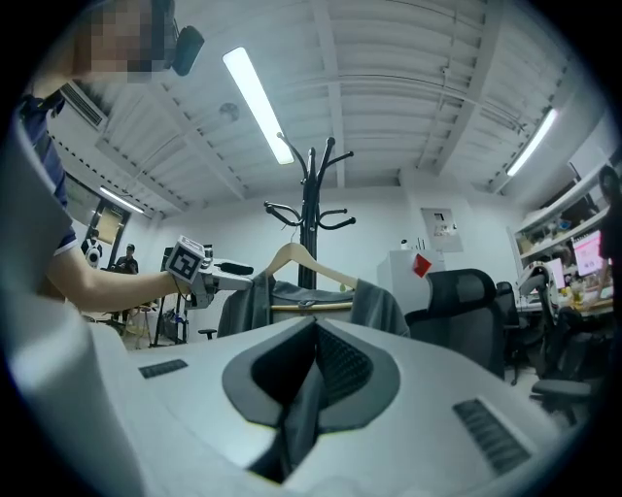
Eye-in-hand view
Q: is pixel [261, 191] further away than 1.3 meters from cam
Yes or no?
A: Yes.
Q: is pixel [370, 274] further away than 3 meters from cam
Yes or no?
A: No.
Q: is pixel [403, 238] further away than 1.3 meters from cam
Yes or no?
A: Yes.
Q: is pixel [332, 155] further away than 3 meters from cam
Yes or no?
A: No.
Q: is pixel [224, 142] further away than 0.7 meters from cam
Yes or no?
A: Yes.
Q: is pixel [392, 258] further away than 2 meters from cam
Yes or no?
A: No.
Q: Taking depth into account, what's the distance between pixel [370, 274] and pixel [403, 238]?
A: 0.63 meters.
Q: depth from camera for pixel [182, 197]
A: 2.48 meters.
